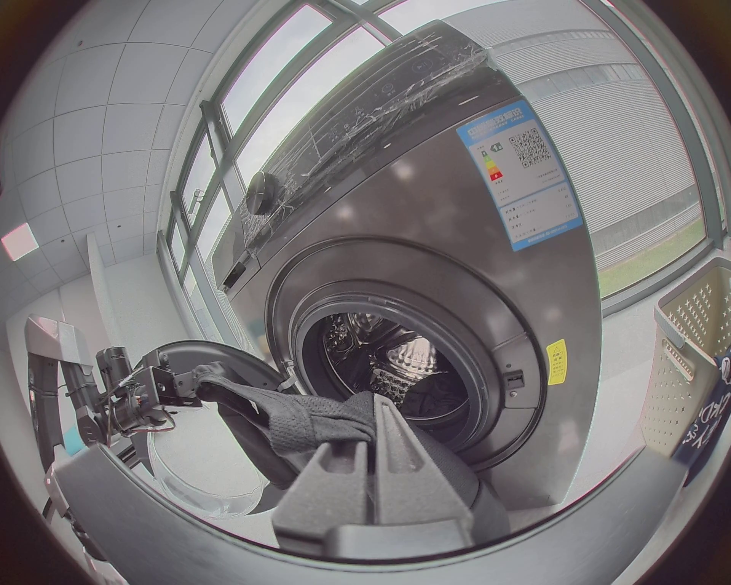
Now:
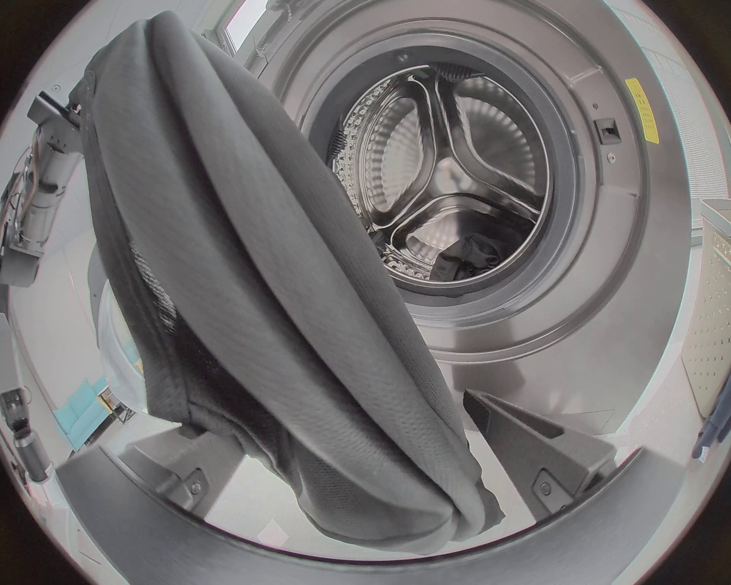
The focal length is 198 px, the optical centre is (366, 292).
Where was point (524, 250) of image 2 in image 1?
[462, 410]
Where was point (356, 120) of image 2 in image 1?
hidden
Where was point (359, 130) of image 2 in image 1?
hidden
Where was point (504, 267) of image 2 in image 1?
[450, 416]
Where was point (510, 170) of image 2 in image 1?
hidden
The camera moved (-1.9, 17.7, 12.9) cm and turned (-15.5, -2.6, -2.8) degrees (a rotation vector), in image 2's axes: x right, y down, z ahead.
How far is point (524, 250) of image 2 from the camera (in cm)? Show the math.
In image 1: (462, 410)
Lens distortion: too large to triangulate
Estimated depth ≈ 19.7 cm
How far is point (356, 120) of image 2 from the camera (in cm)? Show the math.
In image 1: hidden, so can't triangulate
Estimated depth ≈ 37.3 cm
